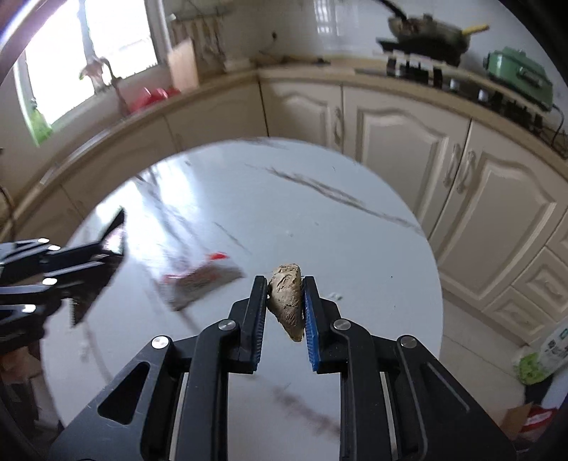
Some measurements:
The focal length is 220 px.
> Say whether the spot at pixel (x=332, y=155) is located less than 70 centimetres from the camera that shot this.
1) No
2) Yes
2
> How far away does the spot at pixel (x=260, y=206) sit from the point where this was shot?
1) 13.0 centimetres
2) 52.7 centimetres
3) 26.1 centimetres
4) 106.1 centimetres
3
> How far back from the lens is the spot at pixel (x=256, y=400)?
1) 11.7 centimetres
2) 21.5 centimetres
3) 6.3 centimetres
1
> How far does the spot at pixel (x=329, y=272) lie from the point of view of this shot?
1) 18.4 centimetres
2) 12.2 centimetres
1
